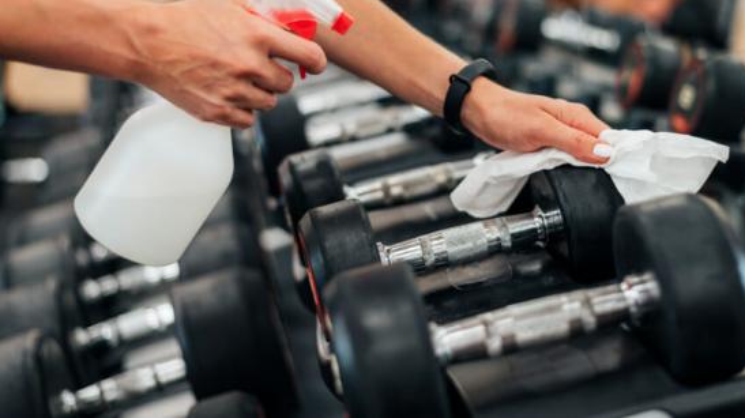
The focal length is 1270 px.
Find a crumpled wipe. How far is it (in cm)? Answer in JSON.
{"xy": [625, 168], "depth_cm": 96.3}
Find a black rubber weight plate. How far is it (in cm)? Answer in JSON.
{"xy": [691, 286], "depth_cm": 82.8}
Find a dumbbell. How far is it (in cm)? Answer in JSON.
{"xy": [545, 226], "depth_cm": 97.1}
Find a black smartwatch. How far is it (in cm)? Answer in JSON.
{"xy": [463, 90], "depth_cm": 108.0}
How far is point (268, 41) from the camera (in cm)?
91.5
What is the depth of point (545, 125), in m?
1.009
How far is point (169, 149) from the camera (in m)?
0.968
